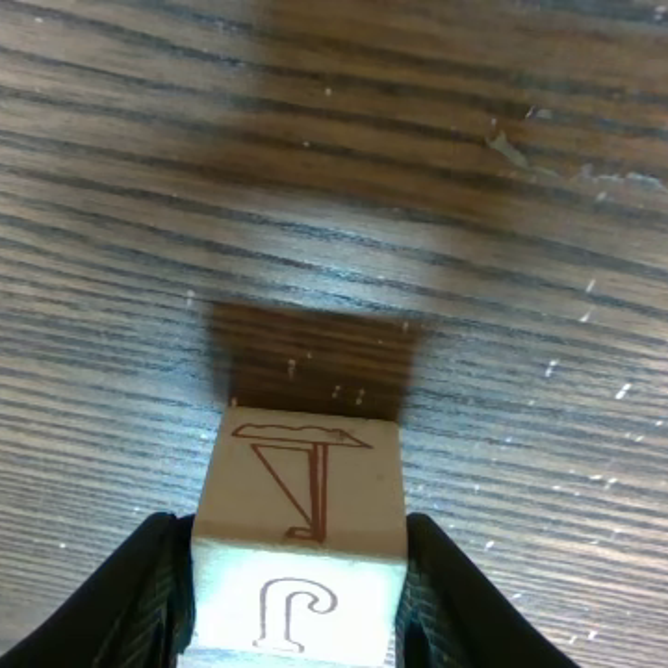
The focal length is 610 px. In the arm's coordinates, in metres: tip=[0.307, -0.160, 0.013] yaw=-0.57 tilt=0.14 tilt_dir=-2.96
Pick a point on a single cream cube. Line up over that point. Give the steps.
Single cream cube: at (301, 487)
Spot straight below the gripper: (268, 548)
Offset right in the picture ≈ 0.005 m
Offset up in the picture ≈ 0.011 m
Picture right, in the arm's axes = (cos(yaw), sin(yaw)) = (cos(-0.57), sin(-0.57)) = (0.842, -0.540)
Picture up, in the arm's axes = (-sin(yaw), cos(yaw)) = (0.540, 0.842)
Move = offset right × picture right + offset up × picture up = 0.005 × (0.842, -0.540) + 0.011 × (0.540, 0.842) = (0.010, 0.007) m
Target = tip + move = (0.307, -0.160) + (0.010, 0.007) = (0.317, -0.153) m
Length of the move = √(0.010² + 0.007²) = 0.012 m
Lined up before moving (within 0.02 m)? 0.012 < 0.02, so yes
